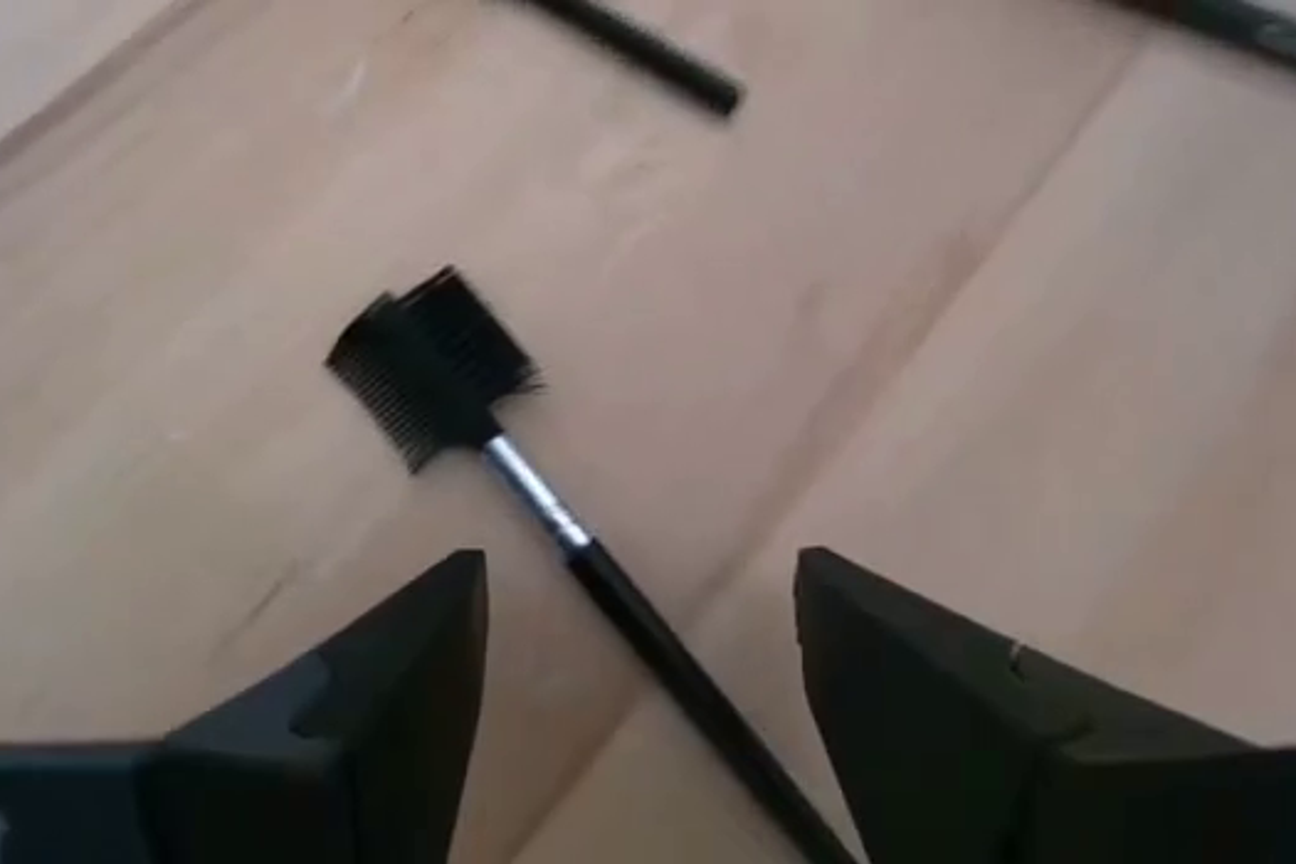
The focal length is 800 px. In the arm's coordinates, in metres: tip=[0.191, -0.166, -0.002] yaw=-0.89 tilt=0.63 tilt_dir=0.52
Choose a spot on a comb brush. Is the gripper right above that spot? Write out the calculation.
Comb brush: pixel (541, 492)
Going straight down, the gripper lands at: (630, 598)
Offset right in the picture ≈ -0.014 m
Offset up in the picture ≈ 0.016 m
Picture right, in the arm's axes = (cos(yaw), sin(yaw)) = (cos(-0.89), sin(-0.89)) = (0.629, -0.777)
Picture up, in the arm's axes = (-sin(yaw), cos(yaw)) = (0.777, 0.629)
Move = offset right × picture right + offset up × picture up = -0.014 × (0.629, -0.777) + 0.016 × (0.777, 0.629) = (0.004, 0.021) m
New position = tip + move = (0.191, -0.166) + (0.004, 0.021) = (0.195, -0.145) m
Length of the move = √(0.004² + 0.021²) = 0.021 m
Lined up (within 0.02 m)? 0.021 ≥ 0.02, so no
